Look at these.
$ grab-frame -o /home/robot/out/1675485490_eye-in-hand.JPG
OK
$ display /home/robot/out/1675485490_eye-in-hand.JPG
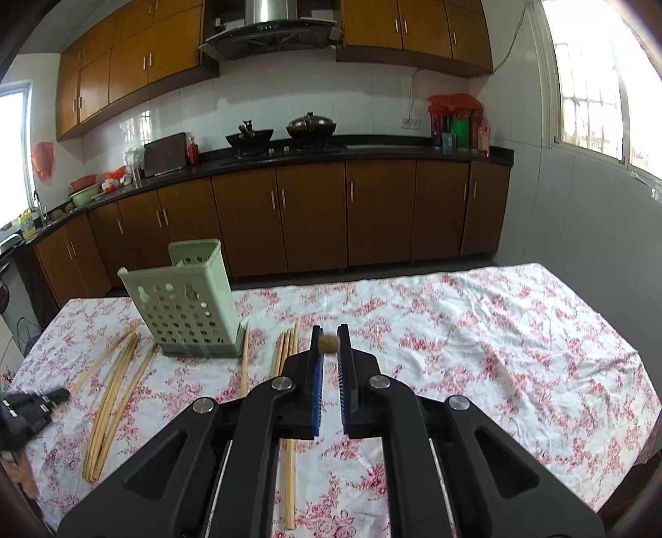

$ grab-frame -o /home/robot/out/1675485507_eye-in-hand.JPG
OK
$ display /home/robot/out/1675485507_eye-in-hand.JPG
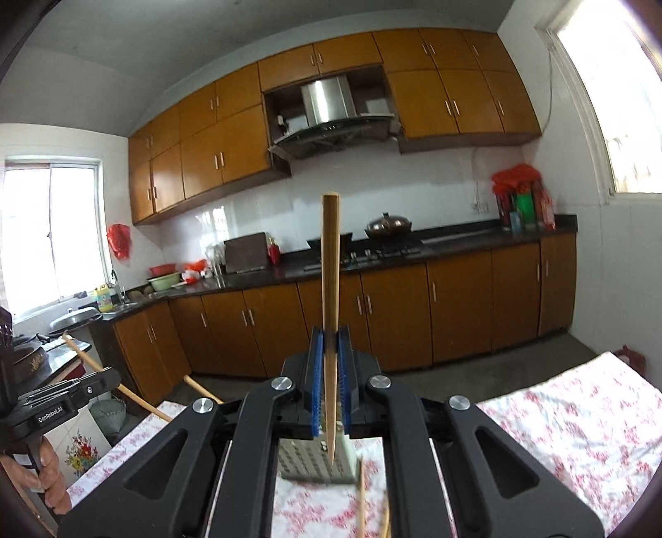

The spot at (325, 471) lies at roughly 28.6 centimetres from the camera.
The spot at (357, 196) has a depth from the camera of 185.8 centimetres.
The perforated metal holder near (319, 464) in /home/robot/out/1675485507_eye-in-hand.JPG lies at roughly 28.3 centimetres from the camera.
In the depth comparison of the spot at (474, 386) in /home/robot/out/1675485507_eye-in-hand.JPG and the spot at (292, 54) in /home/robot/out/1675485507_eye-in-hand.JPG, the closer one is the spot at (474, 386) in /home/robot/out/1675485507_eye-in-hand.JPG.
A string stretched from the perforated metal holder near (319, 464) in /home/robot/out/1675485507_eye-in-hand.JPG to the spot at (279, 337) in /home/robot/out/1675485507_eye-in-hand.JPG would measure 132.1 centimetres.
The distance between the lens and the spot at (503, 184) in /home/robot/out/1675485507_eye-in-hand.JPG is 148.0 centimetres.
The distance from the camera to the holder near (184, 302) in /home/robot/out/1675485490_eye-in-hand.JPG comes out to 24.8 centimetres.
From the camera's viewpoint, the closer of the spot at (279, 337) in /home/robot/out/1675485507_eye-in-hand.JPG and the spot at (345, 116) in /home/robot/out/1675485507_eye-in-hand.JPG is the spot at (345, 116) in /home/robot/out/1675485507_eye-in-hand.JPG.
